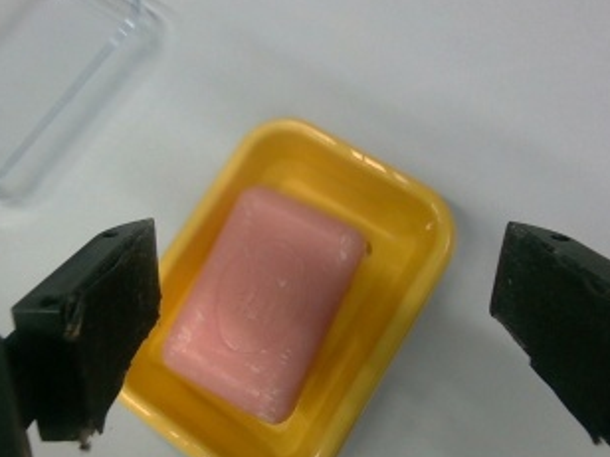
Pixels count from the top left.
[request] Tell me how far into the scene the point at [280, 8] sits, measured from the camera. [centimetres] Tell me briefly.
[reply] Approximately 23.0 cm.
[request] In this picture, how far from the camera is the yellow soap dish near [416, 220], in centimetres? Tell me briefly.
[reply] The camera is 17.5 cm from the yellow soap dish near [416, 220].
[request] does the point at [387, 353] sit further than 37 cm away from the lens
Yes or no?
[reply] No
